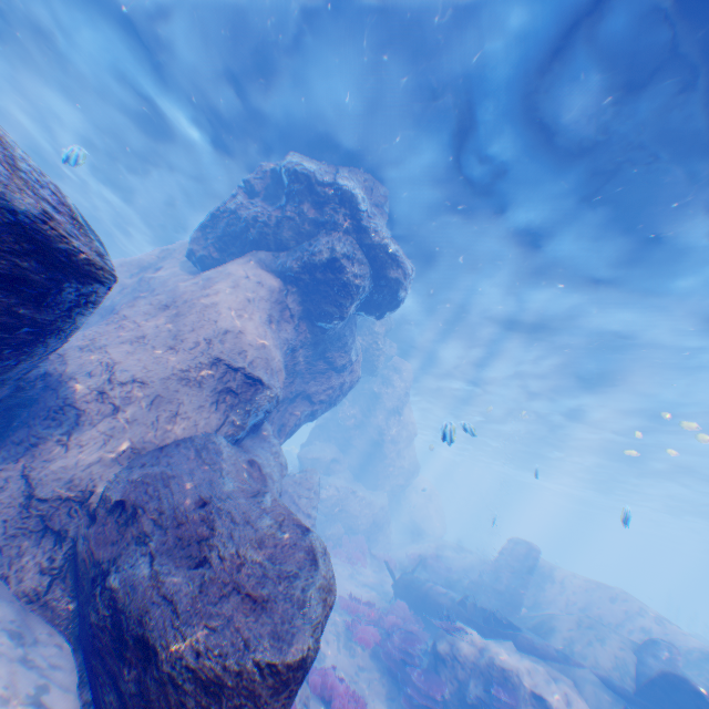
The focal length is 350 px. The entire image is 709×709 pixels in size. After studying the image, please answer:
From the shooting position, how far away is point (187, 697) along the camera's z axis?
3.22 meters

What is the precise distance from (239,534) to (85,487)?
2595mm

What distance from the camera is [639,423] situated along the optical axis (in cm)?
2203

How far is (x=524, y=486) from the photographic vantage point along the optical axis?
61719 millimetres

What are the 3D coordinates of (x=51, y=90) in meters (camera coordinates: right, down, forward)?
(-11.19, -9.76, 13.09)

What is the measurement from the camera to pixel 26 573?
15.2ft

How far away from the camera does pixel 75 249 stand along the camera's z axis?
3410 millimetres

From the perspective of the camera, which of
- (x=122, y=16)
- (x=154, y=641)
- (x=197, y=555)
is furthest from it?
(x=122, y=16)

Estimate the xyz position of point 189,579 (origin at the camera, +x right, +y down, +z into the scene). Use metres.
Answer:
(-1.81, 2.48, 3.90)

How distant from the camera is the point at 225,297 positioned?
8578mm

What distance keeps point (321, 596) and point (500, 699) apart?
29.3ft

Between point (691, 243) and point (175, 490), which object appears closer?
point (175, 490)

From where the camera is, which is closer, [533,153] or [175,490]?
[175,490]

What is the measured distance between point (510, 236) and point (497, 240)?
0.45m

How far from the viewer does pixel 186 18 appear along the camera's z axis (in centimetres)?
909

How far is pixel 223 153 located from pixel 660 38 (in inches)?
489

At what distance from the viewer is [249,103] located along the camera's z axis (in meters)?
10.7

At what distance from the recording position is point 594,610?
15320mm

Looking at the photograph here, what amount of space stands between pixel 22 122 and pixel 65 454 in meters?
18.3

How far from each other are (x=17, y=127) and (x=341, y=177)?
16891mm

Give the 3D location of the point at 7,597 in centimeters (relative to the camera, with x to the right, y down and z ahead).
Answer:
(-431, 302, 440)

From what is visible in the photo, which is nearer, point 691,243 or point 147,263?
point 691,243

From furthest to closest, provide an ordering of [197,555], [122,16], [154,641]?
[122,16] > [197,555] > [154,641]
